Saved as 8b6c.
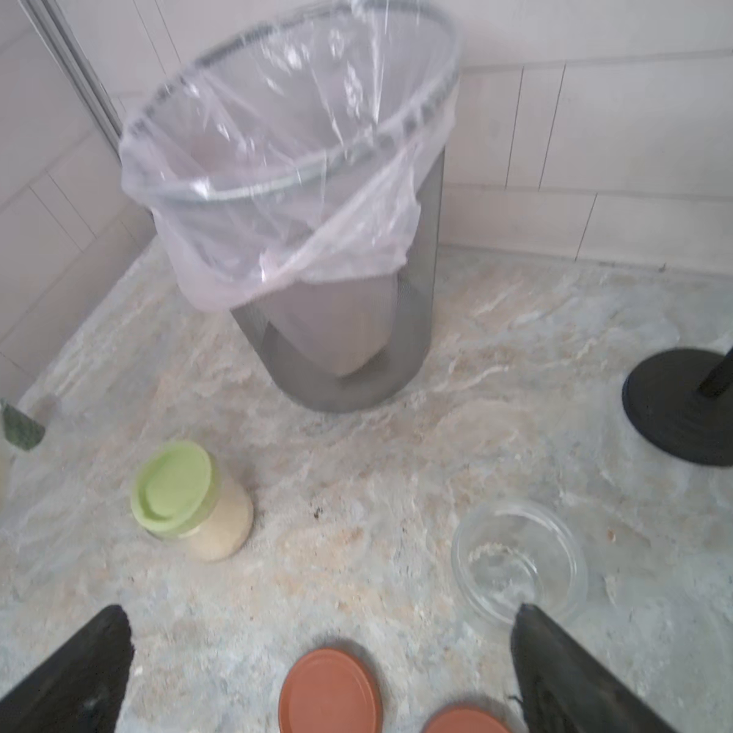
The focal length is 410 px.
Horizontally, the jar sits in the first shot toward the left.
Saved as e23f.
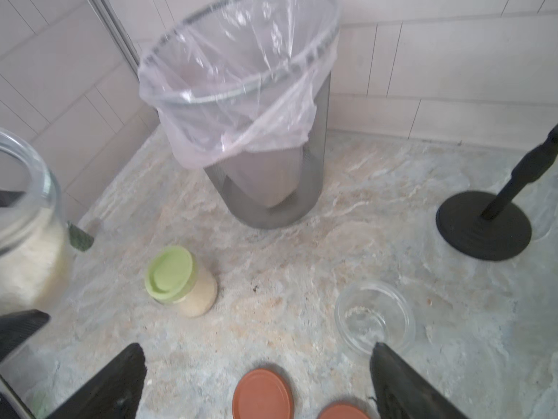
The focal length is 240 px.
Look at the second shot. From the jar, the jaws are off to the right as seen in the photo.
